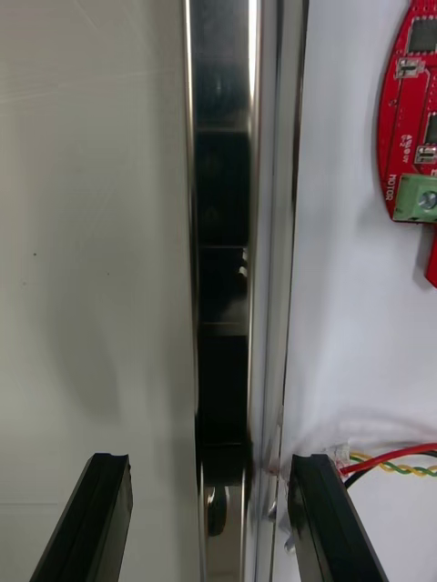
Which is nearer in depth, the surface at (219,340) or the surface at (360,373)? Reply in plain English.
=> Checking the surface at (219,340) against the surface at (360,373), the one with less depth is the surface at (219,340).
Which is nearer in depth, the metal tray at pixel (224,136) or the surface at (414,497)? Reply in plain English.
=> Checking the metal tray at pixel (224,136) against the surface at (414,497), the one with less depth is the metal tray at pixel (224,136).
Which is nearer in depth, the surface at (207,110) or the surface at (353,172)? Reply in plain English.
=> Checking the surface at (207,110) against the surface at (353,172), the one with less depth is the surface at (207,110).
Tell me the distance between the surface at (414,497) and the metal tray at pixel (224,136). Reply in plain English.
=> The segment joining the surface at (414,497) and the metal tray at pixel (224,136) has a length of 5.1 inches.
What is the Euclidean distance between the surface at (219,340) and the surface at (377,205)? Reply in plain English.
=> distance from the surface at (219,340) to the surface at (377,205) is roughly 2.1 inches
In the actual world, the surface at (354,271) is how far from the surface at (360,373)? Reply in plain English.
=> In the real scene, the surface at (354,271) and the surface at (360,373) are separated by 1.2 inches, point to point.
